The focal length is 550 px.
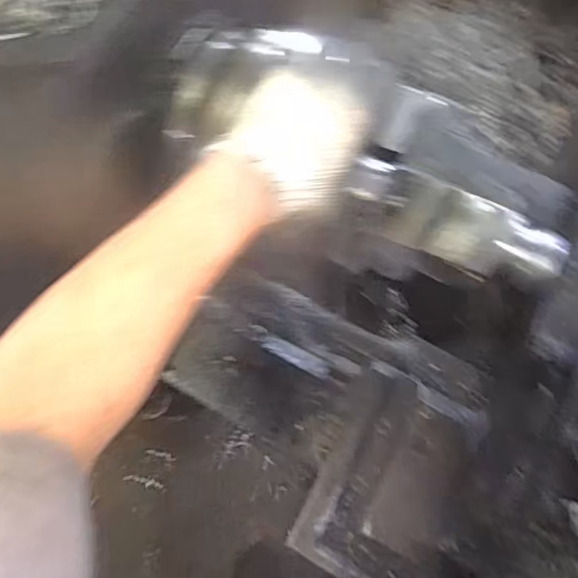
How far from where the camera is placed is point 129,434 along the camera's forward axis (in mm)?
1379

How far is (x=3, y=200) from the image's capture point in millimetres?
397

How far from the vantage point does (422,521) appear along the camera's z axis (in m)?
0.55

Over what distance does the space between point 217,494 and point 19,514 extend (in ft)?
3.78

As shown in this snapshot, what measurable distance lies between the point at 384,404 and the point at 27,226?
39.2 centimetres

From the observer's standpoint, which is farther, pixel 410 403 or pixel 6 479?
pixel 410 403

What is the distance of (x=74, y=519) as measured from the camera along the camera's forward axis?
292mm

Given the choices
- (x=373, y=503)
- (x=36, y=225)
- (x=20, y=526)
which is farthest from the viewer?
(x=373, y=503)

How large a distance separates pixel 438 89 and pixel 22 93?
3.242 ft

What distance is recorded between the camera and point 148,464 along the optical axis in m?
1.38

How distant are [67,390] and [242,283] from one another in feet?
1.34

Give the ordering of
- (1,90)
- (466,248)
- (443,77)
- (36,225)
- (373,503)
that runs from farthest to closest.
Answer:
1. (443,77)
2. (373,503)
3. (466,248)
4. (36,225)
5. (1,90)

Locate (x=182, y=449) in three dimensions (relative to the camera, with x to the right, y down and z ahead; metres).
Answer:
(-0.265, 0.387, 1.385)

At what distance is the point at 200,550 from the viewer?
130.9cm

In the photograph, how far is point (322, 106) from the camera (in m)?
0.37

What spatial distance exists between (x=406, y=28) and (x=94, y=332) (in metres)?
1.13

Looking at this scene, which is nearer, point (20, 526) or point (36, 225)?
point (20, 526)

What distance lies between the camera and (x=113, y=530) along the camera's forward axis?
1.32 metres

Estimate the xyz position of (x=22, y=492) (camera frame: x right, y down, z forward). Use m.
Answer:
(-0.125, 0.094, 0.261)

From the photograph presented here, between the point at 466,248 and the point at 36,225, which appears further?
the point at 466,248

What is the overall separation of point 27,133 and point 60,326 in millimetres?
168

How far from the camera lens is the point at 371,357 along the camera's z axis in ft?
2.03

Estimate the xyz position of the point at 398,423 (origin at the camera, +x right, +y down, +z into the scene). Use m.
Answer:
(0.110, 0.134, 0.588)
